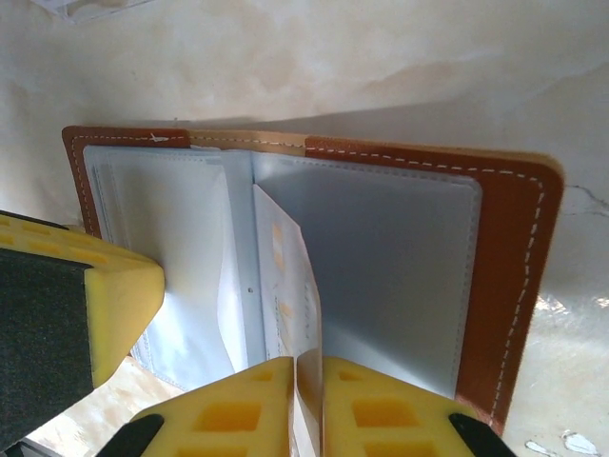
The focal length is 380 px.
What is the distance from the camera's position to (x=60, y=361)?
0.310 ft

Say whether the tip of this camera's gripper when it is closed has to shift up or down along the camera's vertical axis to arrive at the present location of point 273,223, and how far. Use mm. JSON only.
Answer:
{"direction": "up", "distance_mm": 38}

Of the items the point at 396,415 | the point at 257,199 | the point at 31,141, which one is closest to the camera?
the point at 396,415

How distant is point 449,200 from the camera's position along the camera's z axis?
9.2 centimetres

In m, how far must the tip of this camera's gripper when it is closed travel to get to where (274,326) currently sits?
0.029

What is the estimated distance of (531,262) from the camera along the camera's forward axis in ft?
0.300

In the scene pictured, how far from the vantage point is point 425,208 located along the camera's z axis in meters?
0.095

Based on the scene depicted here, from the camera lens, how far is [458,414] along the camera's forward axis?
6.3 centimetres

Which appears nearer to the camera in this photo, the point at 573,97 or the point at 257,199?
the point at 573,97

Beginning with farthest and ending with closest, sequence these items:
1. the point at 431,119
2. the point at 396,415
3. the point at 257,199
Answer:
1. the point at 257,199
2. the point at 431,119
3. the point at 396,415

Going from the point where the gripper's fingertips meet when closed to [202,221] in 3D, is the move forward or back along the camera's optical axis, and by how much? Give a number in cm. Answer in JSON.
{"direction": "forward", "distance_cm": 2.5}

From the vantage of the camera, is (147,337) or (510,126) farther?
(147,337)

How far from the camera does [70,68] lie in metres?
0.131

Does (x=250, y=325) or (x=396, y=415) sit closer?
(x=396, y=415)

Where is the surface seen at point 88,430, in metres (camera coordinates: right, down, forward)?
(-0.134, 0.123, 0.229)

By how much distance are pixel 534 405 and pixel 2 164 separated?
0.744 ft

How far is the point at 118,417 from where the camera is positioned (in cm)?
20.8

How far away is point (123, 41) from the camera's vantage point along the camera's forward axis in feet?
0.388

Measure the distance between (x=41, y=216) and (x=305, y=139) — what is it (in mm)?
139

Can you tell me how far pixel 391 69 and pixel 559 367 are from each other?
9.0 centimetres

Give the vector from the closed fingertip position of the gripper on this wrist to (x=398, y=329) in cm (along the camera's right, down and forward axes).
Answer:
(2.7, -0.7, 1.6)

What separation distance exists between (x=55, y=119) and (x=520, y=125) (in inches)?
6.22

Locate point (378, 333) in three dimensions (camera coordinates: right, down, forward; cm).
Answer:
(2.2, 3.1, 11.3)

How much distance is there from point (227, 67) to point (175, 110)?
0.081 ft

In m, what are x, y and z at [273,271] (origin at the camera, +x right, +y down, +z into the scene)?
(-0.009, 0.012, 0.113)

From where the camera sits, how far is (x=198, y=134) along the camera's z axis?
0.118m

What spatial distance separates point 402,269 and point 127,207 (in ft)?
0.320
